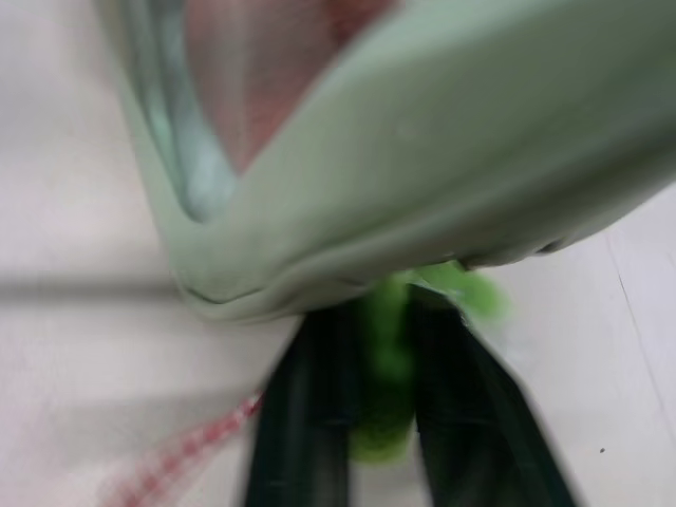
<question>What's the depth to the green plush keychain near x=385, y=359?</question>
<answer>It's roughly 7.5 cm from the lens.</answer>
<question>How far away does the spot at x=33, y=444 sit from the point where this was shot?</question>
<answer>It's about 9.7 cm away.</answer>
<question>Based on this photo, what's the distance between the spot at x=80, y=160 and the green plush keychain near x=385, y=359?</question>
<answer>Around 9.8 cm, point to point.</answer>
<question>camera distance: the spot at x=80, y=362 less than the spot at x=410, y=124? Yes or no?</question>
<answer>No</answer>
<question>Estimate how far from the lens the spot at x=91, y=191 is.</question>
<answer>11.3 cm or so.</answer>
<question>What's the as-the-crow-flies distance from the spot at x=33, y=444 to the spot at x=80, y=362?</question>
<answer>2.0 cm</answer>
<question>Any idea how far the spot at x=91, y=191 is from the spot at x=410, y=124?</question>
<answer>roughly 9.2 cm</answer>
